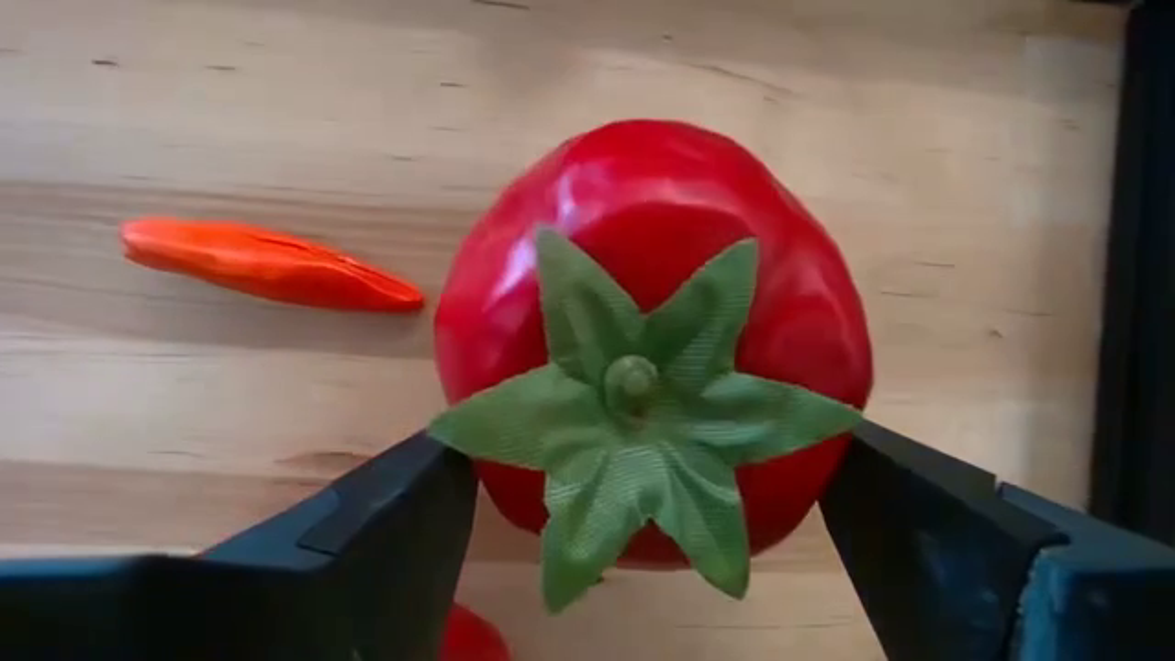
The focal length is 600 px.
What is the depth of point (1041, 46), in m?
0.145
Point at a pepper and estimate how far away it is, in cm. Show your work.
Location: (263, 263)
Opposite edges: (124, 226), (422, 305)
Apparent size = √((422 − 124)² + (305 − 226)²) = 308 px
Physical size ≈ 6.1 cm
Depth = focal length × physical size / apparent size = 600 × 6.1 / 308 = 11.9 cm
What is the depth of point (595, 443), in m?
0.077
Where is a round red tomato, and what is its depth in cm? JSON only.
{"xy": [650, 190], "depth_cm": 7.7}
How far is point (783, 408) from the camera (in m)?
0.076
